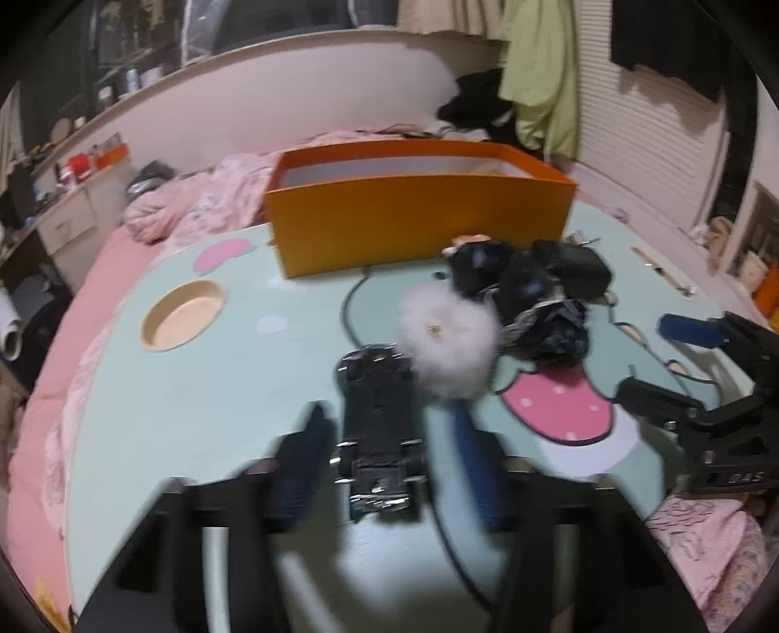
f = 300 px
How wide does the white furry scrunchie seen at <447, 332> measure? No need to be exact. Around 4 cm
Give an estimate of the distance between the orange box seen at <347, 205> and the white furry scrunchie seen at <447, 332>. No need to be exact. Around 10 cm
